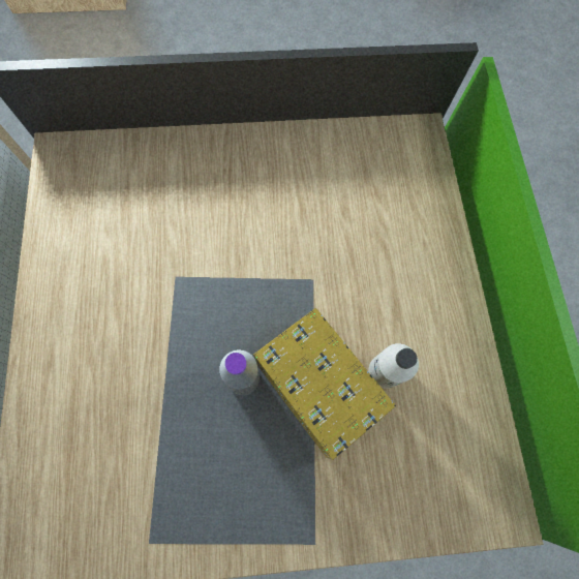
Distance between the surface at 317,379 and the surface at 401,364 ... 0.13 meters
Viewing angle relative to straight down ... 19°
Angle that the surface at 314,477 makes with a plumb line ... 88°
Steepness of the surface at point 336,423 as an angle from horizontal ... 0°
